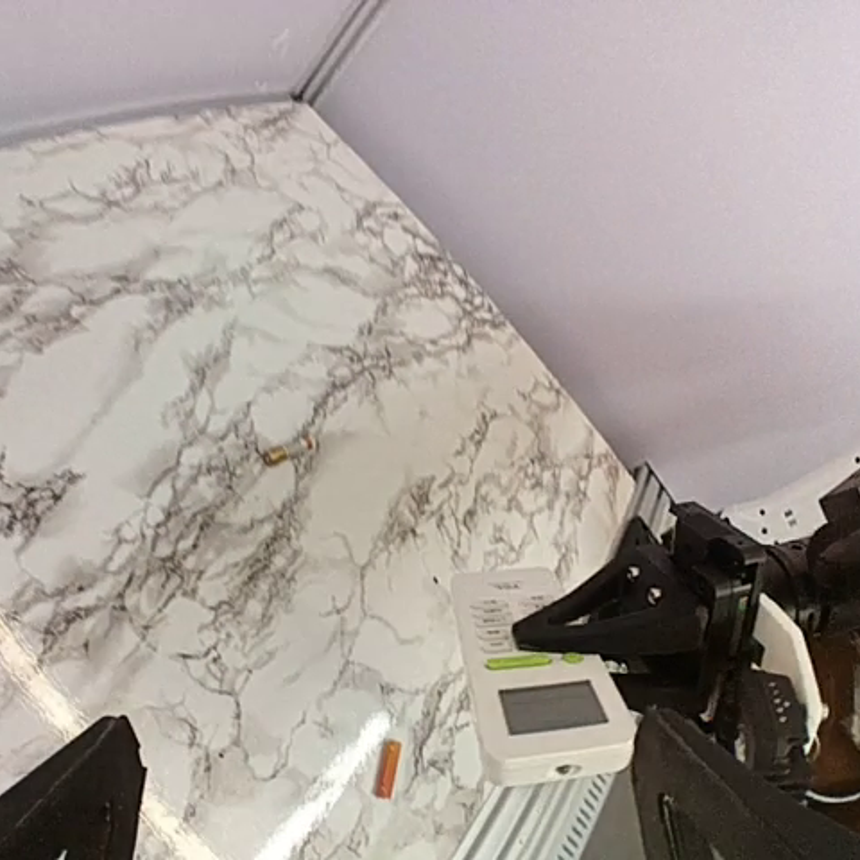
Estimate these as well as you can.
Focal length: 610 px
### When the orange-copper battery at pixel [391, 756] is moved to the white remote control, does it go right or left in the photo?
Right.

### Tell me: is the white remote control closer to or farther from the camera than the orange-copper battery?
Closer.

